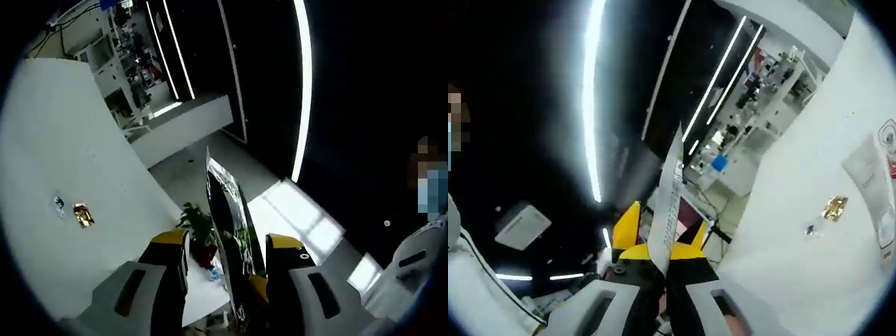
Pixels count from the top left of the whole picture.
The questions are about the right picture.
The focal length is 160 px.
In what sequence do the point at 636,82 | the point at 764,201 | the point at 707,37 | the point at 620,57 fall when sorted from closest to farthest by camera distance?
the point at 764,201, the point at 620,57, the point at 636,82, the point at 707,37

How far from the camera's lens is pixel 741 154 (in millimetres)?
2485

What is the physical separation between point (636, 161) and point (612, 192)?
426 mm

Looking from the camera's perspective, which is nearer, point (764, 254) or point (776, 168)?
point (764, 254)

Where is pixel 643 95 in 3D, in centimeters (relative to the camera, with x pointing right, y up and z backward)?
(-53.6, 141.4, -291.2)

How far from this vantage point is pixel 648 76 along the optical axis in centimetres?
265.5

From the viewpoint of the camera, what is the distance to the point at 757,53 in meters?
3.13

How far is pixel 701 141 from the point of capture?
18.198 ft

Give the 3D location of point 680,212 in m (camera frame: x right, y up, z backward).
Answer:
(0.043, -0.222, -0.787)

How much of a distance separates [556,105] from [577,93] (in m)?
0.35

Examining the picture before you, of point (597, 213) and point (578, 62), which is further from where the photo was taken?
point (597, 213)

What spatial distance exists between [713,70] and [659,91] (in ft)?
5.86

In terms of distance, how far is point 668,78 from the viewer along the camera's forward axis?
3129 mm

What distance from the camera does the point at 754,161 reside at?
2.38 metres

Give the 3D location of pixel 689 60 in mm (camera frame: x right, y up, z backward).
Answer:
(431, 2444, -3065)

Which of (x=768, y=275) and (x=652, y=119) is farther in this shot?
(x=652, y=119)

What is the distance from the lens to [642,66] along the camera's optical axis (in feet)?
7.93

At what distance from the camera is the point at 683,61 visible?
9.852ft

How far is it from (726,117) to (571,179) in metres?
4.39

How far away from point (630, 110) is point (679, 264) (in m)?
3.17

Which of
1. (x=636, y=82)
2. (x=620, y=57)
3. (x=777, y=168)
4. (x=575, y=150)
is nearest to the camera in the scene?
(x=777, y=168)

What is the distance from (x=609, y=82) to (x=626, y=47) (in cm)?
64.8

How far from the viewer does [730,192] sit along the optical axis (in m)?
3.45
